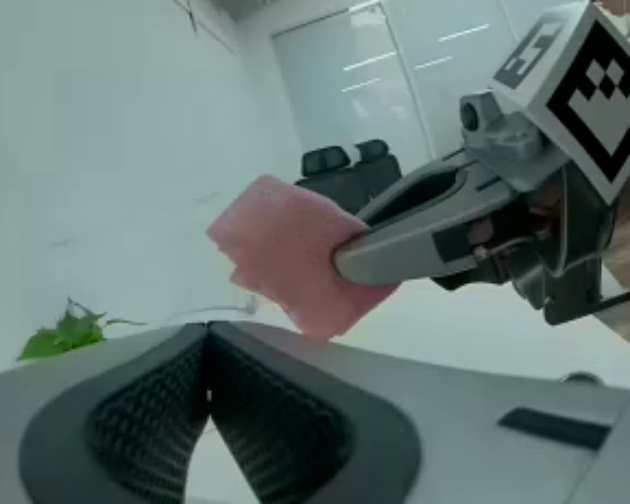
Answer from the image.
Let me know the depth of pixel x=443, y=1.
2.49 m
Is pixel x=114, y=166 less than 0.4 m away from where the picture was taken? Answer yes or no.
no
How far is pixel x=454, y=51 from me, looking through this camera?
2.64 m
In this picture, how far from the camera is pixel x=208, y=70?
1.62 m
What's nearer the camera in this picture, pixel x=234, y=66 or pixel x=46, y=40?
pixel x=46, y=40
